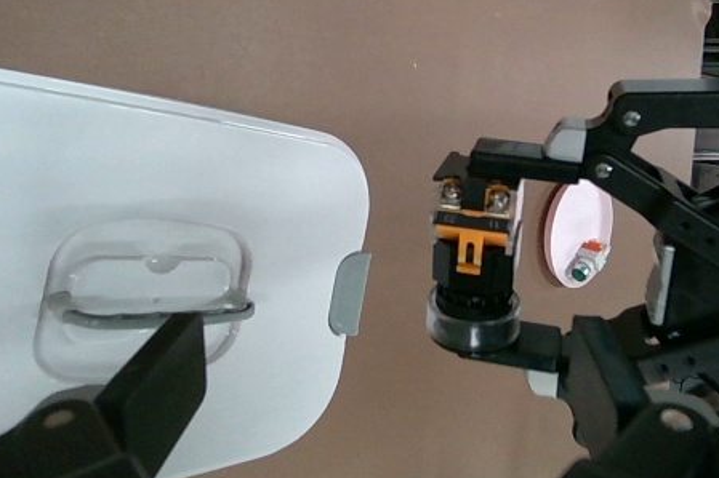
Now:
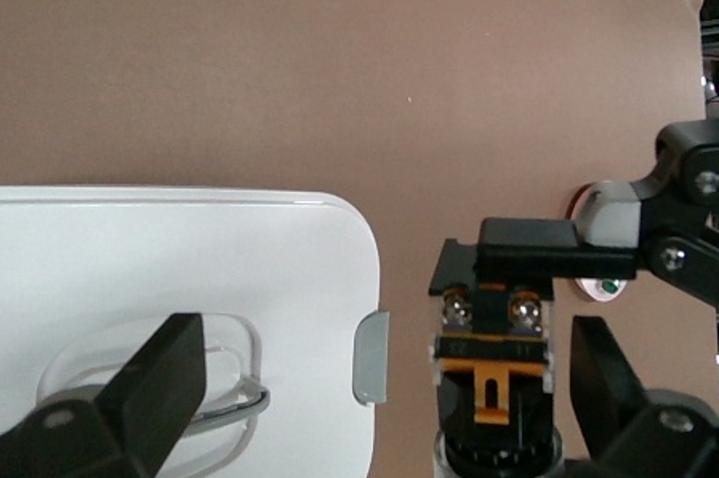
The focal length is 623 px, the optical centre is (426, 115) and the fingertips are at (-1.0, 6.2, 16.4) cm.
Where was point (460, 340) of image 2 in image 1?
[452, 214]
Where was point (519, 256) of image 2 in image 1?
[499, 161]
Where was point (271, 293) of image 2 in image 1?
[265, 216]
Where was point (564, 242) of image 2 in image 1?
[532, 154]
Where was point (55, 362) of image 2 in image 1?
[66, 244]
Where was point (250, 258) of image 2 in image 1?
[251, 181]
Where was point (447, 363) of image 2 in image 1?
[441, 229]
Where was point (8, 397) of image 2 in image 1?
[22, 267]
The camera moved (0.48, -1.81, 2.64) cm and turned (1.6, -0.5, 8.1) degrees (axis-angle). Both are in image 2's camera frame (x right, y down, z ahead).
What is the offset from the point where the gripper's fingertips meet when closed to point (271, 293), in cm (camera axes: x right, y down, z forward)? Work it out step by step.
Same point in image 1: (265, 216)
Lens distortion: small
Without the rotation = (265, 216) rotated by (-1.6, 0.5, -8.1) degrees = (287, 255)
Shift in y = 255 - 293 = -38 px
Pixels from centre = 255 - 115 = 140 px
Depth = (focal length * move down - pixels from centre * move ahead) / shift = (623 * (-1.81) - 140 * 2.64) / (-38) = (-1127.63 - 369.6) / (-38) = -1497.23 / (-38) = 39.4 cm
Right of the camera = (x - centre x) * depth / focal length = (271 - 426) * 39.4 / 623 = -9.8 cm
Down from the camera = (y - centre y) * depth / focal length = (293 - 115) * 39.4 / 623 = 11.3 cm
From the fingertips = (right, down, depth) - fingertips = (-9.8, 11.3, 39.4) - (-1.0, 6.2, 16.4) = (-8.8, 5.1, 23.0) cm
Is that point where the fingertips would close? no
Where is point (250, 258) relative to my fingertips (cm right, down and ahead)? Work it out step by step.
Same point in image 1: (251, 181)
Lens distortion: small
Without the rotation = (251, 181) rotated by (-1.6, 0.5, -8.1) degrees = (268, 222)
Shift in y = 222 - 258 = -36 px
Pixels from centre = 222 - 115 = 107 px
Depth = (focal length * move down - pixels from centre * move ahead) / shift = (623 * (-1.81) - 107 * 2.64) / (-36) = (-1127.63 - 282.48) / (-36) = -1410.11 / (-36) = 39.2 cm
Right of the camera = (x - centre x) * depth / focal length = (250 - 426) * 39.2 / 623 = -11.1 cm
Down from the camera = (y - centre y) * depth / focal length = (258 - 115) * 39.2 / 623 = 9.0 cm
From the fingertips = (right, down, depth) - fingertips = (-11.1, 9.0, 39.2) - (-1.0, 6.2, 16.4) = (-10.1, 2.8, 22.8) cm
Is that point where the fingertips would close? no
